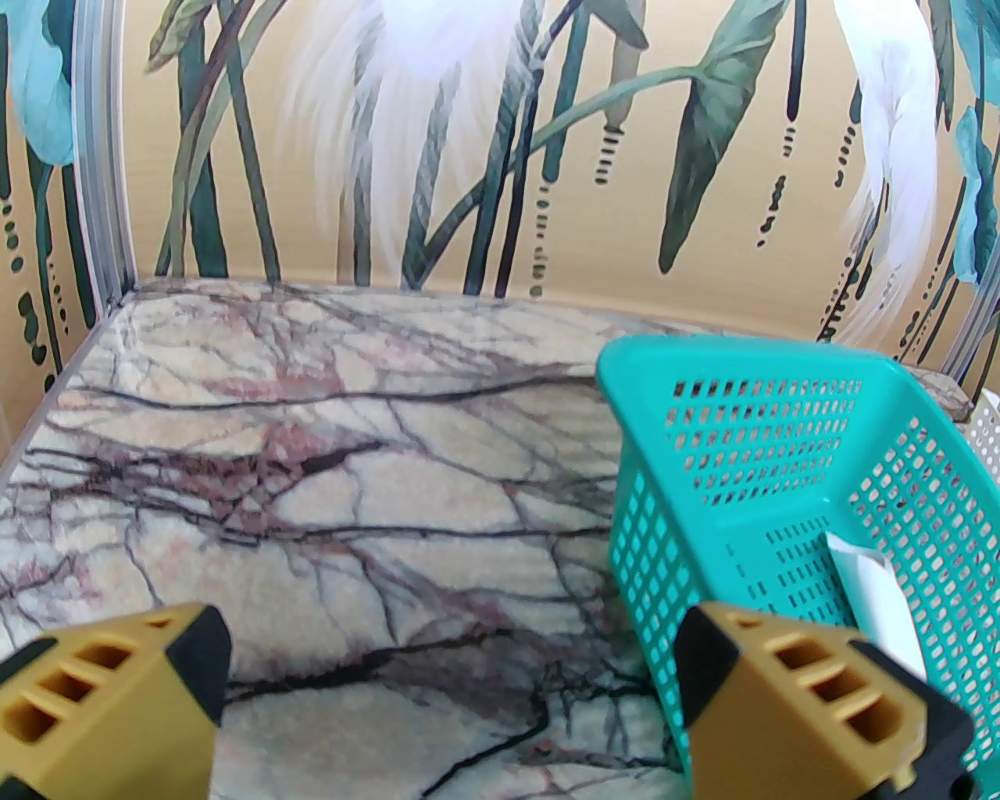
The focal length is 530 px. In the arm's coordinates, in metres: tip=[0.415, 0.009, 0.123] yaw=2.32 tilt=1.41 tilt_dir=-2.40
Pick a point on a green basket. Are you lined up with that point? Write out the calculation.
Green basket: at (758, 445)
Spot straight below the gripper: (404, 747)
Gap right in the picture ≈ 0.178 m
Gap up in the picture ≈ 0.120 m
Picture right, in the arm's axes = (cos(yaw), sin(yaw)) = (cos(2.32), sin(2.32)) = (-0.681, 0.732)
Picture up, in the arm's axes = (-sin(yaw), cos(yaw)) = (-0.732, -0.681)
Move = gap right × picture right + gap up × picture up = 0.178 × (-0.681, 0.732) + 0.120 × (-0.732, -0.681) = (-0.209, 0.049) m
New position = tip + move = (0.415, 0.009) + (-0.209, 0.049) = (0.206, 0.058) m
Distance to move = √((-0.209)² + 0.049²) = 0.215 m
Lined up (within 0.02 m)? 0.215 ≥ 0.02, so no
